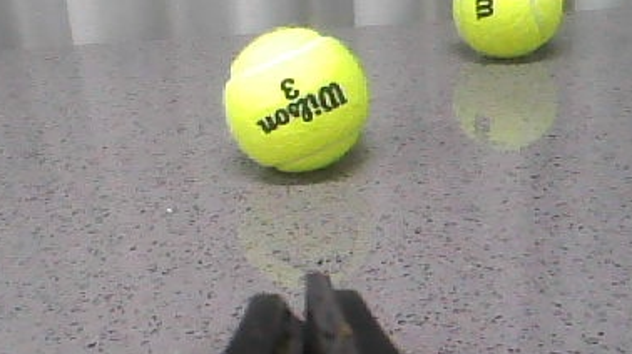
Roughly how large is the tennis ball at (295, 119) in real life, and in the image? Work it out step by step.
Actual size ~ 6.5 cm
Opposite edges: (295, 27), (295, 171)
Size in pixels = 171 - 27 = 144 px
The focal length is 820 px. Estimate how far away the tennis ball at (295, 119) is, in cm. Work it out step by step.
Distance = focal length * actual size / size in pixels = 820 * 6.5 / 144 = 37.0 cm
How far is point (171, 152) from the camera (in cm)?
42.3
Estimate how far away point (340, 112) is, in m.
0.362
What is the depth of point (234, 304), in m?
0.287
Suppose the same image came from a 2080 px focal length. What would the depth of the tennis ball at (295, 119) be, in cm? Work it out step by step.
Distance = focal length * actual size / size in pixels = 2080 * 6.5 / 144 = 93.9 cm
